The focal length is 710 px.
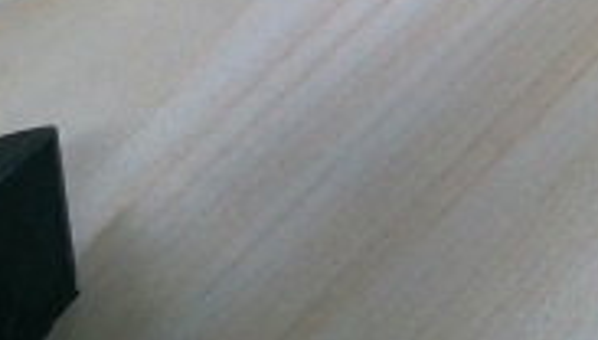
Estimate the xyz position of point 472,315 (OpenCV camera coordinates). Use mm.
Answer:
(23, 20, 96)

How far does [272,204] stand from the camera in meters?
0.104

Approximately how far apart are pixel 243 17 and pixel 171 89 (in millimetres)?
17

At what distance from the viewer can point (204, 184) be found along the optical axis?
4.17 inches

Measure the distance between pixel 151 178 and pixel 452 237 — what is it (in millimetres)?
45

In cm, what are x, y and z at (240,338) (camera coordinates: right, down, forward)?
(-0.8, 2.2, 9.7)

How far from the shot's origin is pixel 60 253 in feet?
0.280

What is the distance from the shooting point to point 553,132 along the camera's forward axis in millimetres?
105

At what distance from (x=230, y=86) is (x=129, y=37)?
0.77 inches

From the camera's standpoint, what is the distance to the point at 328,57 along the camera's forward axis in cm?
11.2

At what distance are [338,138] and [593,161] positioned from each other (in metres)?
0.038

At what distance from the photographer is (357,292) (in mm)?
99

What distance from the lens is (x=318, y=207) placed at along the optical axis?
10.3cm

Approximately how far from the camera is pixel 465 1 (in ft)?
0.376

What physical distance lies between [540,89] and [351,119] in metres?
0.030

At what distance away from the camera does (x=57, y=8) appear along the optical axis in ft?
0.391

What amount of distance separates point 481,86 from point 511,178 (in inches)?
0.61

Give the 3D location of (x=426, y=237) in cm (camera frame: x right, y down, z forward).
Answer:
(1.8, 0.9, 10.1)
